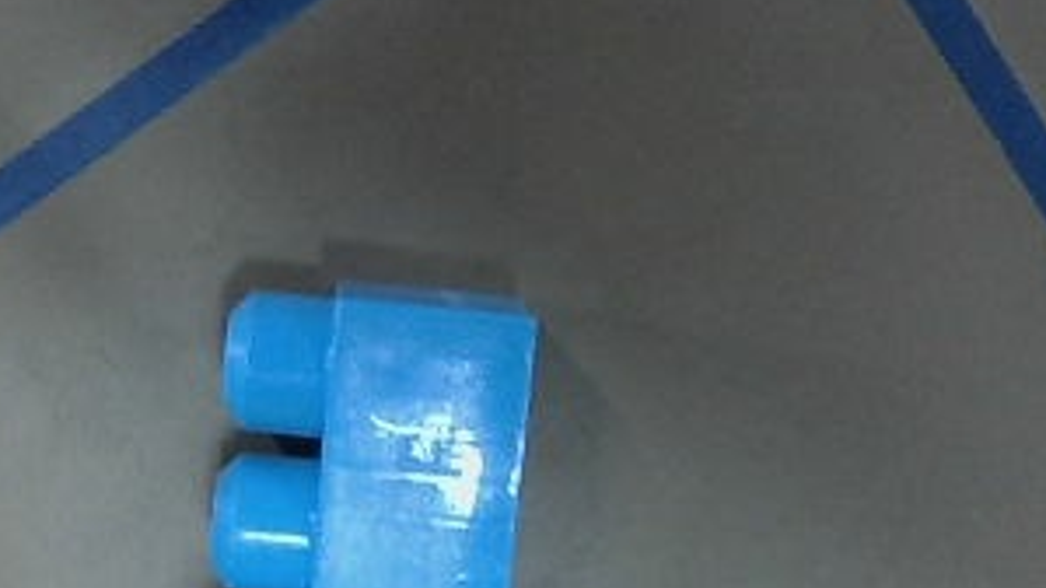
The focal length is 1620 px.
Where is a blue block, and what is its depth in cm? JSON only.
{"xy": [383, 533], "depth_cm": 30.1}
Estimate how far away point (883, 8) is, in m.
0.322
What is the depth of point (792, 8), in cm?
32.1
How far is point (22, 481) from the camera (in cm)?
33.0
